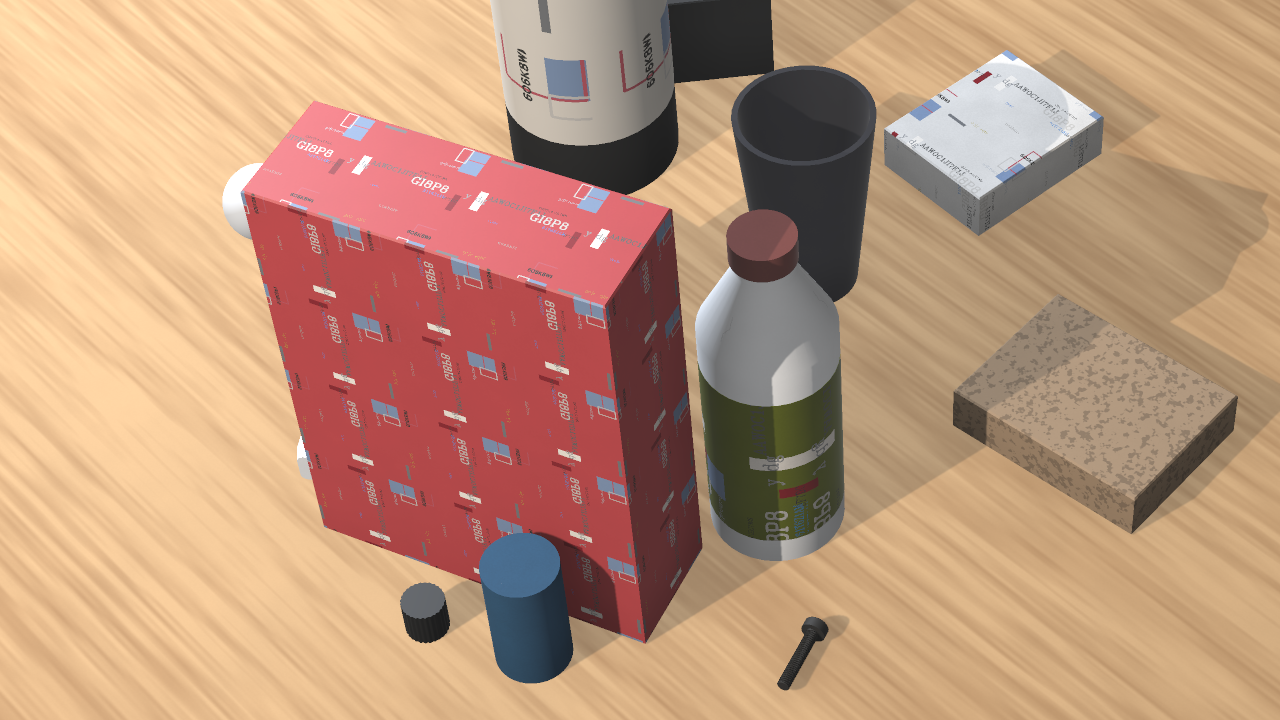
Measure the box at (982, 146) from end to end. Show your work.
Actual size ≈ 9.2 cm
Opposite edges: (919, 190), (1066, 91)
Size in pixels = √((1066 - 919)² + (190 - 91)²) = 177 px
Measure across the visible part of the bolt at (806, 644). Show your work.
Actual size ≈ 3.6 cm
Opposite edges: (784, 689), (819, 619)
Size in pixels = √((819 - 784)² + (689 - 619)²) = 78 px
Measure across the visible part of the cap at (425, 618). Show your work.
Actual size ≈ 2.7 cm
Opposite edges: (418, 583), (431, 642)
Size in pixels = √((431 - 418)² + (642 - 583)²) = 60 px
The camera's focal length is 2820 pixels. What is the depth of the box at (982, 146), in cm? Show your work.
Depth = focal length × actual size / size in pixels = 2820 × 9.2 / 177 = 146.6 cm
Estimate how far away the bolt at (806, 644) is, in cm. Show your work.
Depth = focal length × actual size / size in pixels = 2820 × 3.6 / 78 = 130.2 cm
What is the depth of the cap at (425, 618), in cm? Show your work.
Depth = focal length × actual size / size in pixels = 2820 × 2.7 / 60 = 126.9 cm
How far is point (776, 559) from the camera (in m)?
1.287
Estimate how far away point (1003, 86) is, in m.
1.447
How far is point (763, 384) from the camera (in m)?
1.197
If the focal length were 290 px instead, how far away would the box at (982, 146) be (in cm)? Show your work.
Depth = focal length × actual size / size in pixels = 290 × 9.2 / 177 = 15.1 cm
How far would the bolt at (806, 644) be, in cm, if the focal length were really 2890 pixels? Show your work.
Depth = focal length × actual size / size in pixels = 2890 × 3.6 / 78 = 133.4 cm
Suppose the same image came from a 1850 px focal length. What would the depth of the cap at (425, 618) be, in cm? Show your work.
Depth = focal length × actual size / size in pixels = 1850 × 2.7 / 60 = 83.2 cm
